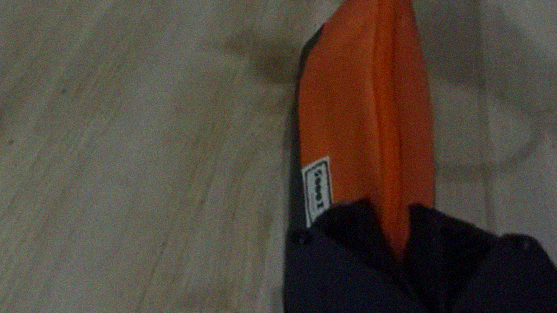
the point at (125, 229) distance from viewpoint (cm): 27.1
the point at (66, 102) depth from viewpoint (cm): 33.1
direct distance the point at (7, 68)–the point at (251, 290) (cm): 26.6
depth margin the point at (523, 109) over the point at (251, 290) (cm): 7.8
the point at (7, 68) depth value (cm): 35.1
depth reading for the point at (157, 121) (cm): 32.0
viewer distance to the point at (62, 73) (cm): 34.8
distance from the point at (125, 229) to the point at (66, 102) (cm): 12.2
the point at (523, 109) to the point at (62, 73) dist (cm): 35.0
